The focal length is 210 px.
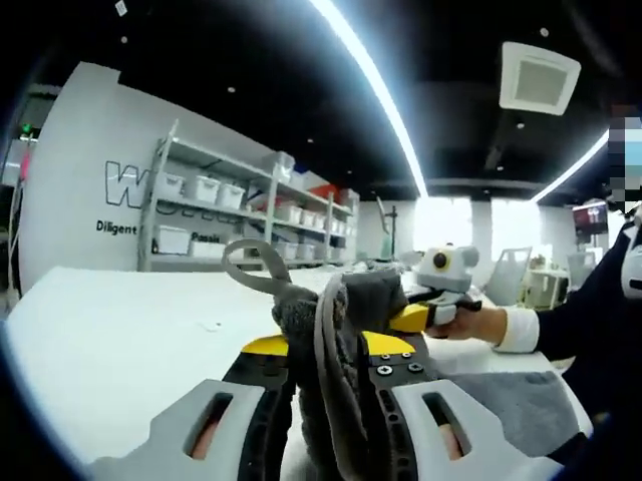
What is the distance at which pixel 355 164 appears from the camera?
4.29m

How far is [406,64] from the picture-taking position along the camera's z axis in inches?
60.24

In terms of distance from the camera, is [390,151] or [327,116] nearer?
[327,116]

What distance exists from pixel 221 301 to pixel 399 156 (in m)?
4.02

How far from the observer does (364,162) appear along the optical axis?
4146 millimetres

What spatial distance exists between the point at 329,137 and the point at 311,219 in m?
1.45

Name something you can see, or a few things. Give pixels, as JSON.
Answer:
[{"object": "white table", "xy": [120, 341]}]

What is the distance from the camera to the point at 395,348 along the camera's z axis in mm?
81

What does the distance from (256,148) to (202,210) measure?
1463mm

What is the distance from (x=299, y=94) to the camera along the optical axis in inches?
86.26

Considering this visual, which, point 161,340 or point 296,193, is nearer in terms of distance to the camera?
point 161,340

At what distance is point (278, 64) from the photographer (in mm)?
1643

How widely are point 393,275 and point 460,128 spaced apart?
135.06 inches

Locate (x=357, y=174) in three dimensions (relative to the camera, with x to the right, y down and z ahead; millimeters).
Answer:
(763, -1518, 4801)

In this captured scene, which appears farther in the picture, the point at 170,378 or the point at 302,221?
the point at 302,221

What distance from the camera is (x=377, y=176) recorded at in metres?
4.83

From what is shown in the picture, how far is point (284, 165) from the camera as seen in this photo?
297.5 cm

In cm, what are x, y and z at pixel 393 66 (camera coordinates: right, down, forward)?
(72.5, -182.7, 160.7)
